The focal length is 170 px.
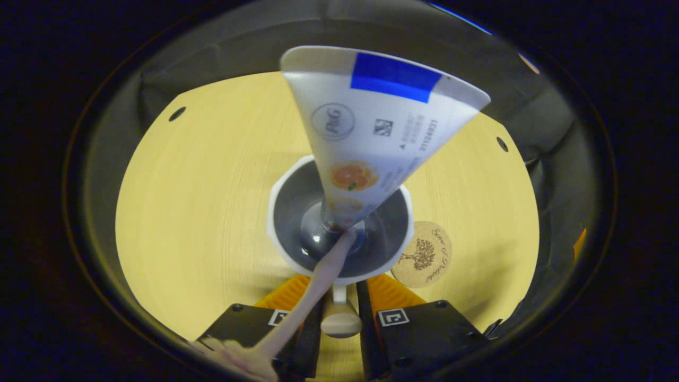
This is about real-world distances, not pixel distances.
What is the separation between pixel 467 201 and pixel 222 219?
0.380m

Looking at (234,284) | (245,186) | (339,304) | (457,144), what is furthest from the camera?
(457,144)

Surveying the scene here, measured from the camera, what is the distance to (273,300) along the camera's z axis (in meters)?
0.085

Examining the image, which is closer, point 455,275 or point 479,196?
point 455,275

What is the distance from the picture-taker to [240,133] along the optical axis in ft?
0.782

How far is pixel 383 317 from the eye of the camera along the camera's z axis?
0.215ft

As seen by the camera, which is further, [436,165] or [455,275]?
[436,165]

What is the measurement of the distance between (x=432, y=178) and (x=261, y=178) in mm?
253

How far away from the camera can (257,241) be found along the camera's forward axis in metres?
0.184

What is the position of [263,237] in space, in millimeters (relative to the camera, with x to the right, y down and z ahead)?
(-91, 60, 187)

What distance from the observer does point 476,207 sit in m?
0.227

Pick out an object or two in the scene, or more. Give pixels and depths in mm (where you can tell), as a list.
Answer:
- toothpaste (371, 127)
- desktop (201, 201): 191 mm
- cup (339, 220)
- coaster (423, 254): 180 mm
- toothbrush (313, 286)

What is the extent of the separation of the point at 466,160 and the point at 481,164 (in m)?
0.060

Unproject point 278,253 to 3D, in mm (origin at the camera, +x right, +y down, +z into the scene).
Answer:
(-71, 80, 182)

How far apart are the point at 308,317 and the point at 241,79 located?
0.570 metres

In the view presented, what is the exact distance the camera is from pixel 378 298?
3.50 inches

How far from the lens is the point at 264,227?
191 millimetres

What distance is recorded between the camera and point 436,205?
219 millimetres
